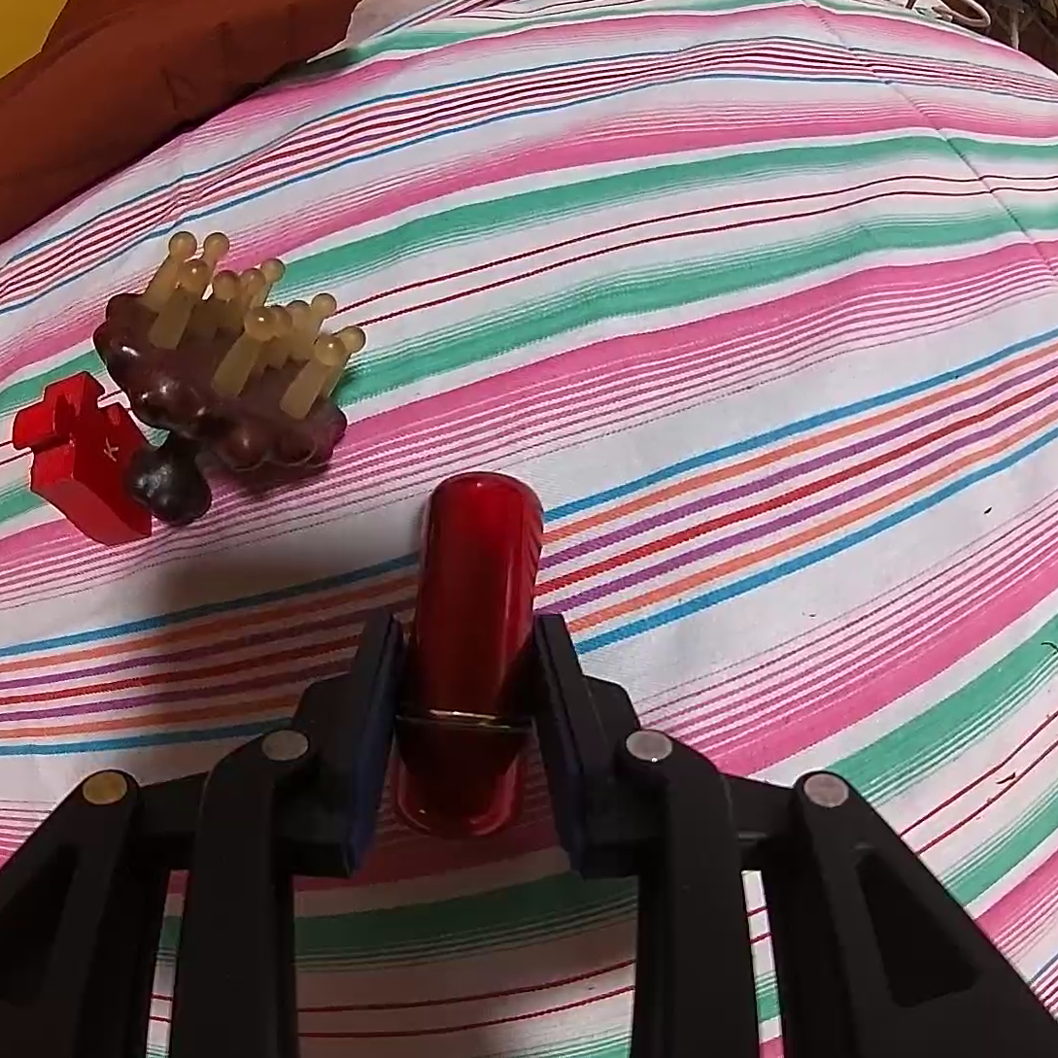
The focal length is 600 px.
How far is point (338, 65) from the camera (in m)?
0.225
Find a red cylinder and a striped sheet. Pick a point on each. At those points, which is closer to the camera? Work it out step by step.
Red cylinder: pixel (463, 722), depth ≈ 10.2 cm
Striped sheet: pixel (728, 253), depth ≈ 15.8 cm
Compare the depths: 10.2 < 15.8
Answer: red cylinder
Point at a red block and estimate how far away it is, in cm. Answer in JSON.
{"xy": [85, 446], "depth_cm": 12.6}
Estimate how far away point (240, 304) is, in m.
0.120
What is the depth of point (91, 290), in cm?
19.3
